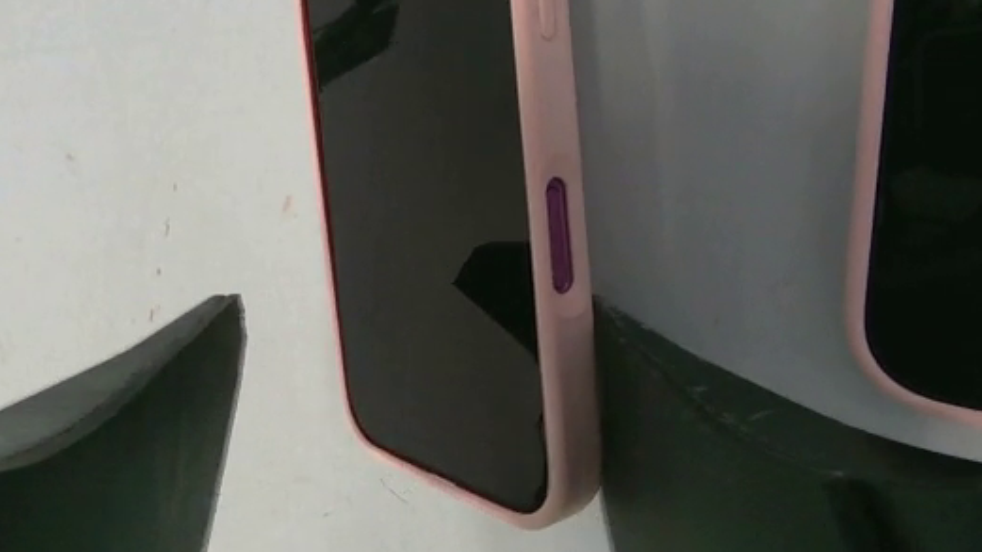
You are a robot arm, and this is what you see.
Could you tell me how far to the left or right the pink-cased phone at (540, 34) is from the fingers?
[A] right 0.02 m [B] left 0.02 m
A
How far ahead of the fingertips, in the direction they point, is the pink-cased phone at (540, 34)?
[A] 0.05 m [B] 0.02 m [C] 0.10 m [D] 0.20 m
B
